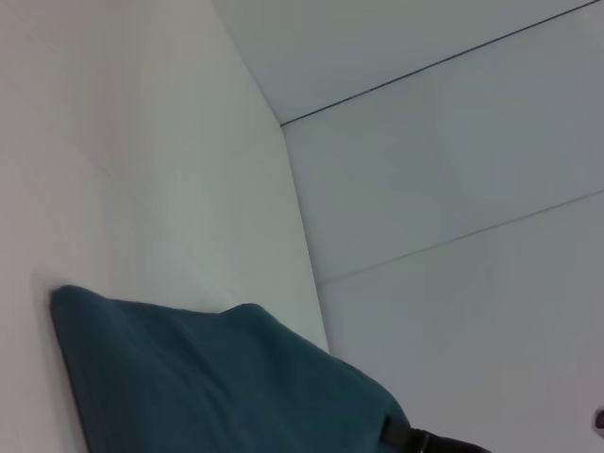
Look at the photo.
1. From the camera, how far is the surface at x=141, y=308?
38.3 centimetres
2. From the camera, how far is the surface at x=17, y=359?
26.8 centimetres
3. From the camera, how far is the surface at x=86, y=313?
31.0 centimetres
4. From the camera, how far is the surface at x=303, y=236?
106.9 centimetres
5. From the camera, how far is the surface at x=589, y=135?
97.6 centimetres
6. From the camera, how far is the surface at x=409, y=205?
103.6 centimetres
